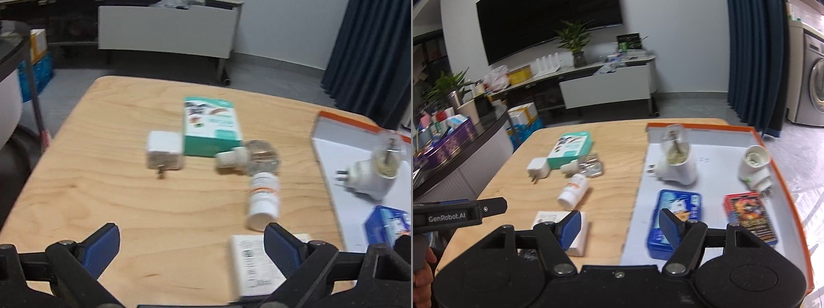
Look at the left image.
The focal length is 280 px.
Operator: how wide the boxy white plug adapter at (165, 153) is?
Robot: 40 mm
